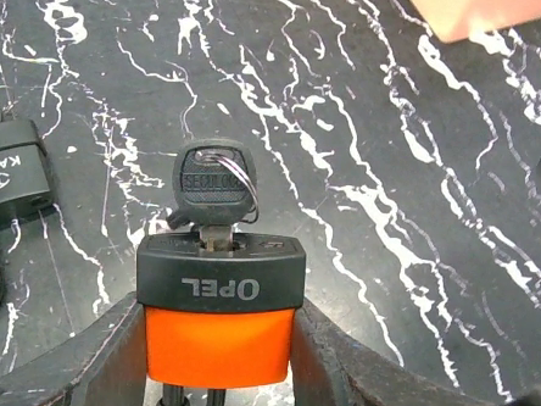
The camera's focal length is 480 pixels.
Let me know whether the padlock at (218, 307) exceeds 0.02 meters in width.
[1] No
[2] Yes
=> 2
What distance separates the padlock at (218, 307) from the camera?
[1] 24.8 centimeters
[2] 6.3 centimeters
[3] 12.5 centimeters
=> 3
